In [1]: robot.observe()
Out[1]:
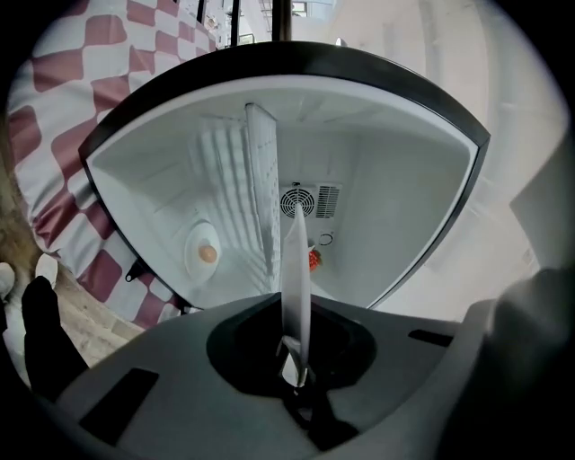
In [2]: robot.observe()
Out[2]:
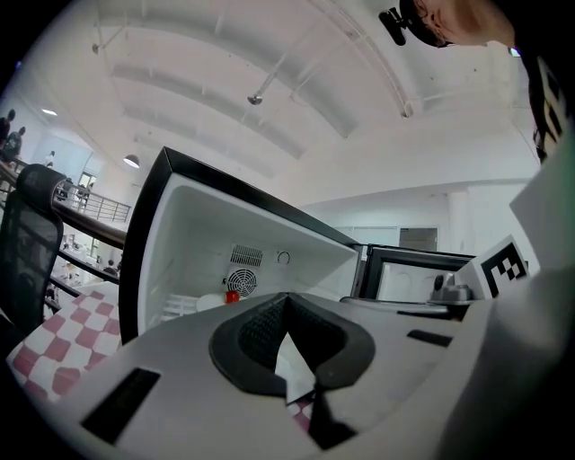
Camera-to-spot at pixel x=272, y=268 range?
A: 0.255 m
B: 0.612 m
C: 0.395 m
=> C
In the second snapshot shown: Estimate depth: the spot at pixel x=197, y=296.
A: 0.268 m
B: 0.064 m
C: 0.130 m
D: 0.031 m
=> A
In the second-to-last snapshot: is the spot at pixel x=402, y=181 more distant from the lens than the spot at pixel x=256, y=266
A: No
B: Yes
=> A
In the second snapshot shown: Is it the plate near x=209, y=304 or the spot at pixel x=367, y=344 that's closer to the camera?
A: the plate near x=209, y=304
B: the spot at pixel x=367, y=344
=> B
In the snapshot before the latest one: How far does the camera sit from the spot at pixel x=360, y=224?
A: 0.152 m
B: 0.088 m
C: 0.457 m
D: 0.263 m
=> D
